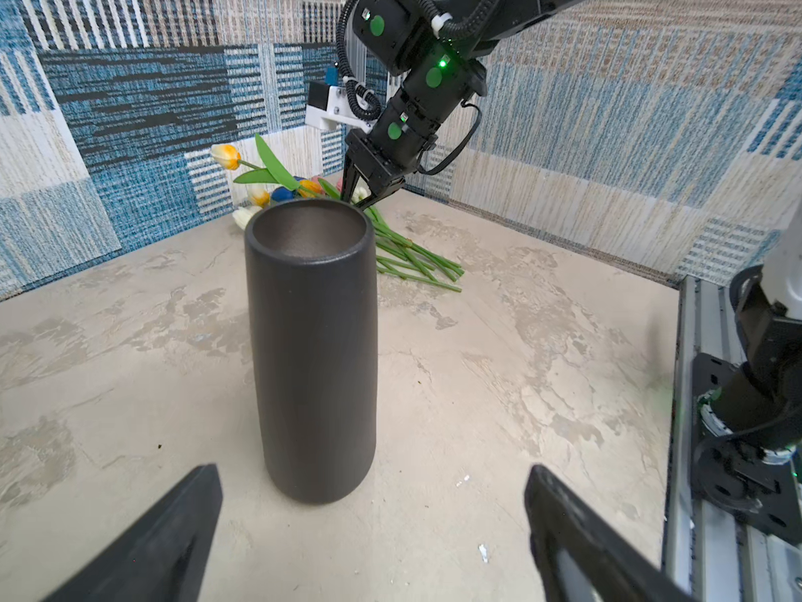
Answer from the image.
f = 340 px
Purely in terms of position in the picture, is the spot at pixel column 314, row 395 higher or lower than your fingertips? The spot at pixel column 314, row 395 is higher in the picture.
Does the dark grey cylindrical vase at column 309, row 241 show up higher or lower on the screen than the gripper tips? The dark grey cylindrical vase at column 309, row 241 is higher in the photo.
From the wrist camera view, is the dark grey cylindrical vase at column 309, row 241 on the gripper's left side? Yes
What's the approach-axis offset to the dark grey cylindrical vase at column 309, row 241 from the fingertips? For the fingertips to be even with the dark grey cylindrical vase at column 309, row 241, the arm must advance 138 mm.
